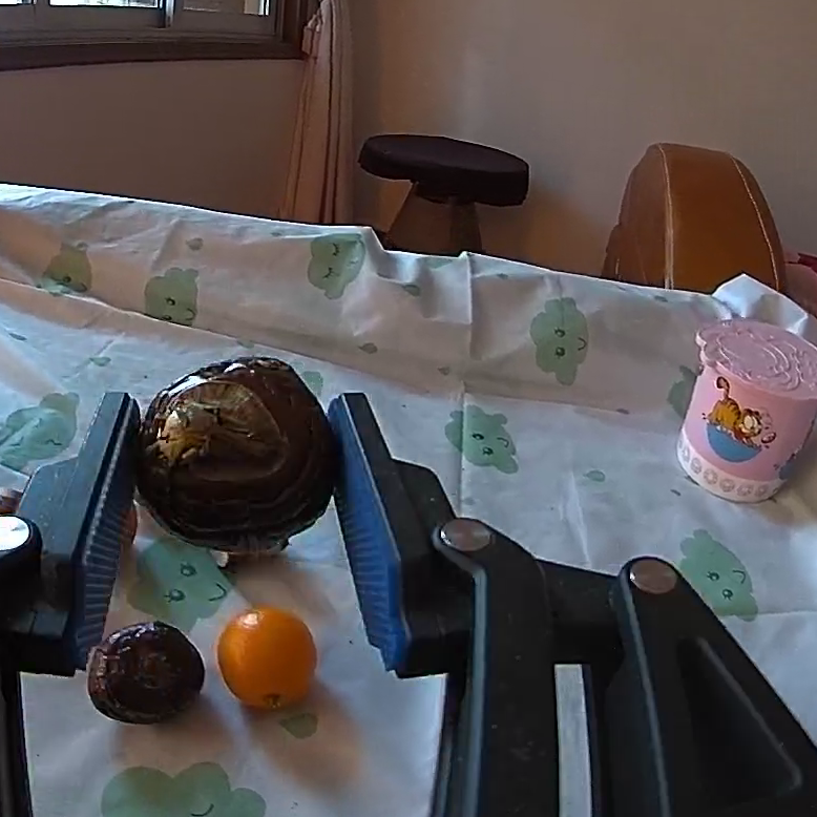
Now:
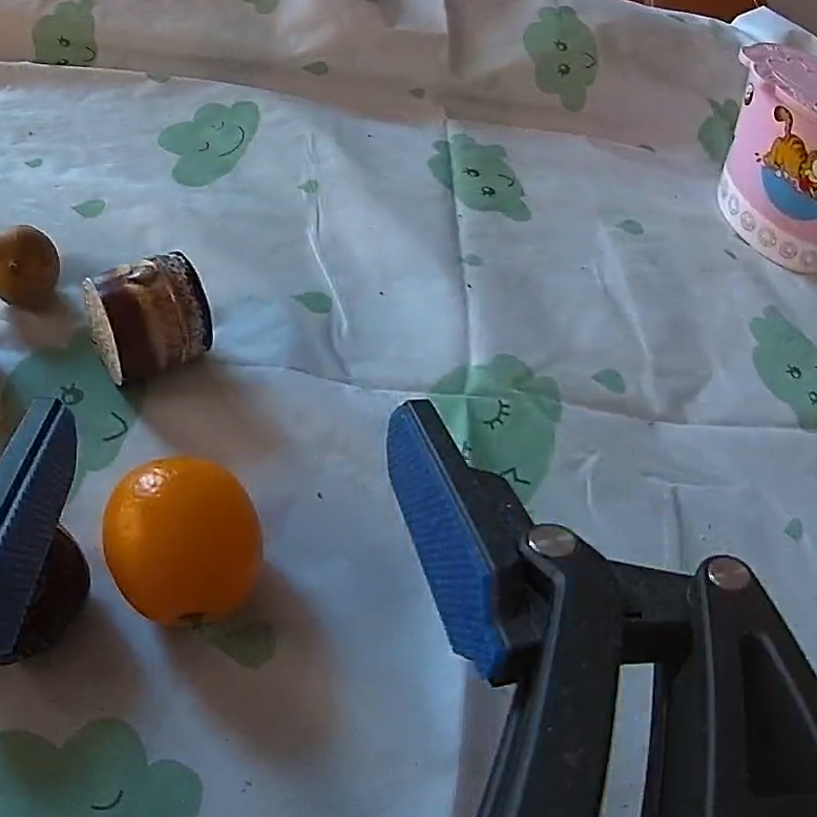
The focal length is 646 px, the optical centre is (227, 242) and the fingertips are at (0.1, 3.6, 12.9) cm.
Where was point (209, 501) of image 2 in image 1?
[286, 630]
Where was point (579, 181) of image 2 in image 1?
[561, 441]
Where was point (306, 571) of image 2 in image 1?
[340, 685]
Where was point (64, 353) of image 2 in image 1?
[181, 543]
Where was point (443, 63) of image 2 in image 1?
[466, 348]
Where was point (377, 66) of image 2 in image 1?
[415, 349]
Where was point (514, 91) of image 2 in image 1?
[519, 370]
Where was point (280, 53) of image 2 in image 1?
[342, 333]
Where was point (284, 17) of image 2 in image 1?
[347, 303]
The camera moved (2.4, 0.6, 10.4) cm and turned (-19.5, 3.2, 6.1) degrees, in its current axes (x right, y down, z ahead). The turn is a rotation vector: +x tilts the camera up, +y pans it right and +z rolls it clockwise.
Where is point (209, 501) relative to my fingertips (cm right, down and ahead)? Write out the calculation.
Match in image 1: (286, 630)
Lens distortion: too large to triangulate
Estimated depth ≈ 12.8 cm
Right of the camera ≈ -0.4 cm
Down from the camera ≈ 5.4 cm
From the fingertips = (right, down, depth) − fingertips = (-0.4, 5.4, 12.8) − (0.1, 3.6, 12.9) = (-0.5, 1.8, -0.1) cm
Is that point where the fingertips would close? maybe
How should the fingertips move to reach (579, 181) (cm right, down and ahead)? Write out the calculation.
Match in image 1: (561, 441)
Lens distortion: too large to triangulate
Estimated depth ≈ 27.6 cm
Right of the camera ≈ 16.8 cm
Down from the camera ≈ -2.9 cm
From the fingertips = (right, down, depth) − fingertips = (16.8, -2.9, 27.6) − (0.1, 3.6, 12.9) = (16.7, -6.5, 14.7) cm
Is that point where the fingertips would close? no
